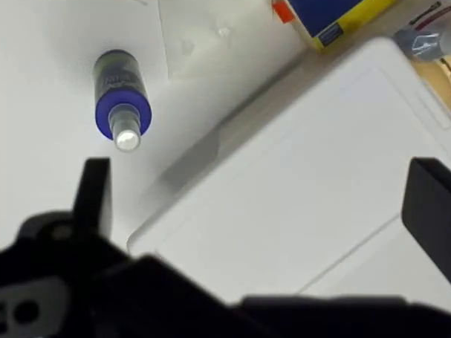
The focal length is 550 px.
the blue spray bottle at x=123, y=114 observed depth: 469 mm.
